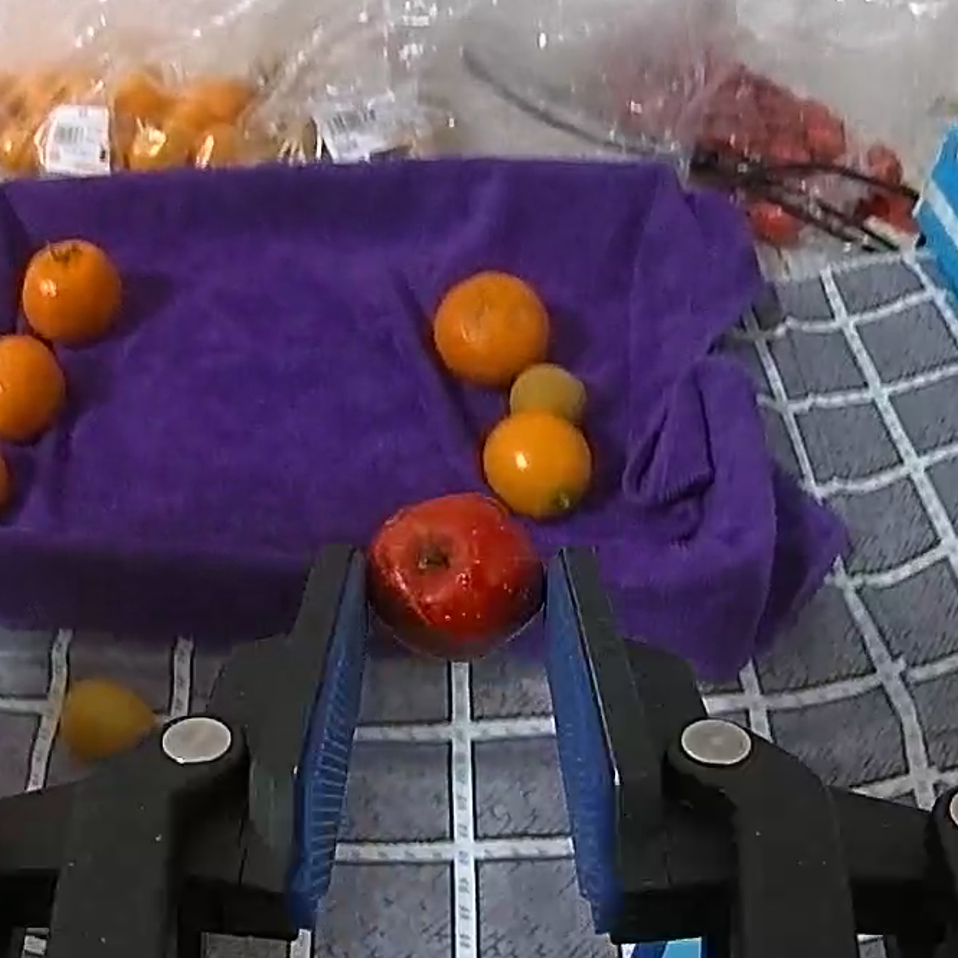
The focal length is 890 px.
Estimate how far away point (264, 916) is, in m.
0.062
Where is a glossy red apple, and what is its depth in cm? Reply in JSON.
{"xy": [455, 572], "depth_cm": 11.1}
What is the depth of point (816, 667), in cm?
23.6
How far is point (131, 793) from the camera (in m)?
0.067
